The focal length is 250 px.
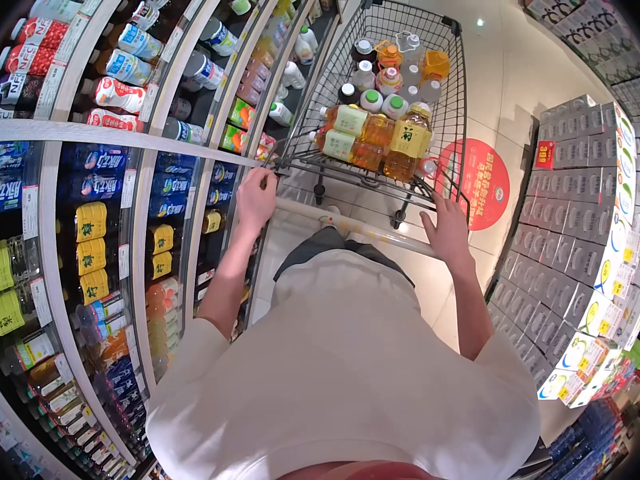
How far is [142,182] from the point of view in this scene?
45.3cm

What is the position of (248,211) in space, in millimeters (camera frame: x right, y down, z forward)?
(-148, -60, 501)

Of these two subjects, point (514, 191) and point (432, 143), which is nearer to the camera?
point (432, 143)

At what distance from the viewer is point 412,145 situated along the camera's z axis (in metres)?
0.57

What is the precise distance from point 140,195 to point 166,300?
42.4cm

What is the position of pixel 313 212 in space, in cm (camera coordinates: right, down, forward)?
(-1.3, -5.9, 52.2)

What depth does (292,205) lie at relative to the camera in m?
0.53

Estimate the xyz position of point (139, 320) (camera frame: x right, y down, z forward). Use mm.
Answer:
(-513, 227, 536)

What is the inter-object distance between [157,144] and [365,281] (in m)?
0.53

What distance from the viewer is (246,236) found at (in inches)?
19.28

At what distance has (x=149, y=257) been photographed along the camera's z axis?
63.7 cm

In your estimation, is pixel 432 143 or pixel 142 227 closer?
pixel 142 227

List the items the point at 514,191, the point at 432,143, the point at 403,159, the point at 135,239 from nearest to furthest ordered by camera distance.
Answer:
1. the point at 135,239
2. the point at 403,159
3. the point at 432,143
4. the point at 514,191

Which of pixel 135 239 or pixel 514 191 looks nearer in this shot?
pixel 135 239

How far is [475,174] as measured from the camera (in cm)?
123.6

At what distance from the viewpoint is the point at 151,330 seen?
0.67 meters

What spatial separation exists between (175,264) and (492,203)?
165.2cm

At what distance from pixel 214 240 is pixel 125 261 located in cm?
57.8

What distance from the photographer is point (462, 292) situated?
42.6 cm

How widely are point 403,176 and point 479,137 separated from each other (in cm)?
102.0

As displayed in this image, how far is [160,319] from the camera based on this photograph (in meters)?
0.70

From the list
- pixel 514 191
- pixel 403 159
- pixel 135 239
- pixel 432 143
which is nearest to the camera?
pixel 135 239

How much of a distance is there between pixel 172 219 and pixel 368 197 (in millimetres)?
1052
